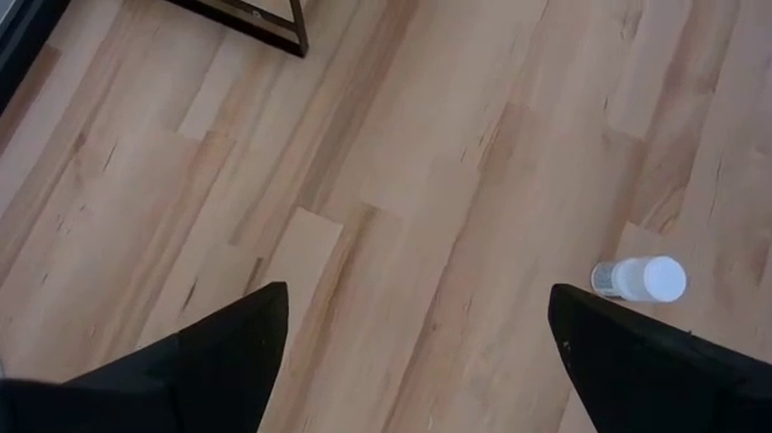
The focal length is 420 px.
How far in front of the end effector tip, along its axis, is the small bottle at <646, 279>?
a: 28 cm
b: 7 cm
c: 17 cm
d: 11 cm
Answer:
c
Which way is the small bottle at <646, 279>, left or right of the gripper jaws?
a: right
b: left
Answer:
a
